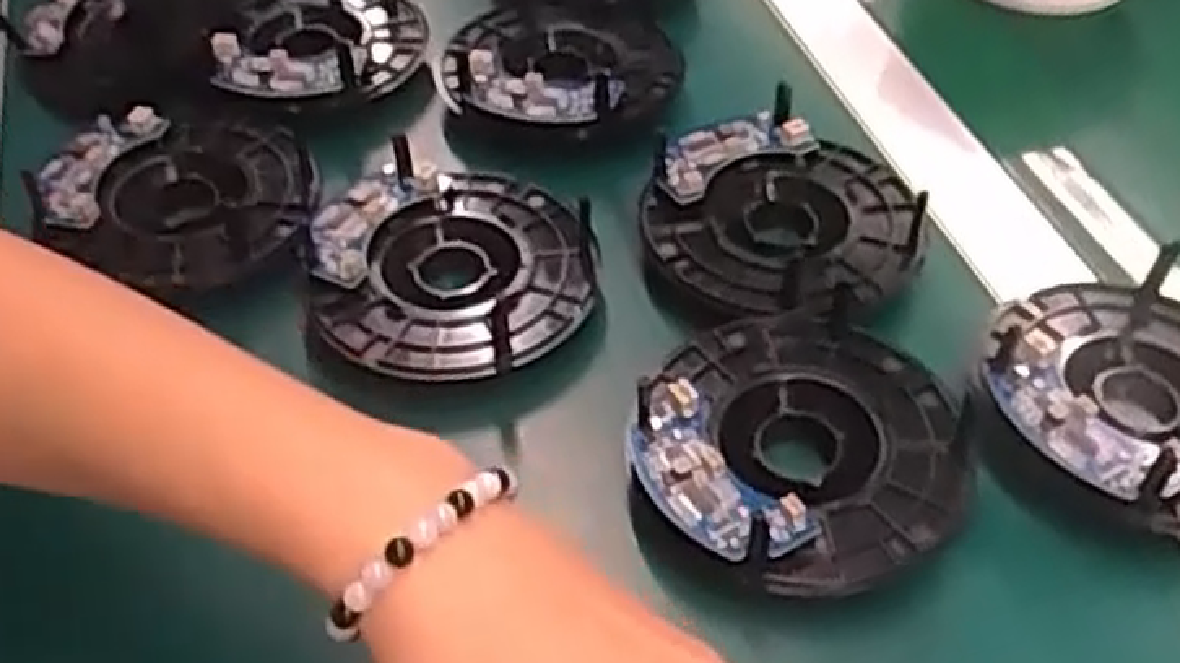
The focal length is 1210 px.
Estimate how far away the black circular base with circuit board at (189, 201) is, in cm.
44.5
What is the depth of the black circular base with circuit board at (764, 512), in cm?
37.1
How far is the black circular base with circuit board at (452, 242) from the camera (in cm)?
41.7
